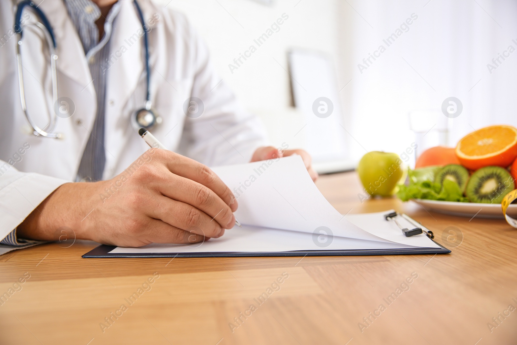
Which of these two is further from the camera: the dark blue clipboard near (294,253), the green apple? -> green apple
Camera distance of the black clipboard clip? Measure in inches. -> 14.4
Find the depth of the pen. Measure in inches. -> 15.8
Measure the black clipboard clip near (406,230) to the green apple near (380,173), straight line. Measure in inches. -> 10.0
Where along the depth axis is the curled paper page near (285,199), counting from the camera? Measure in inches. -> 14.4
Pixel (89,221) and pixel (204,86): which is further from the camera? -> pixel (204,86)
Could you tell me how far apart the pen near (159,145) and pixel (204,86) really are? Measure in inches. -> 20.0
the depth at pixel (60,54)? Measure in inches. -> 25.5
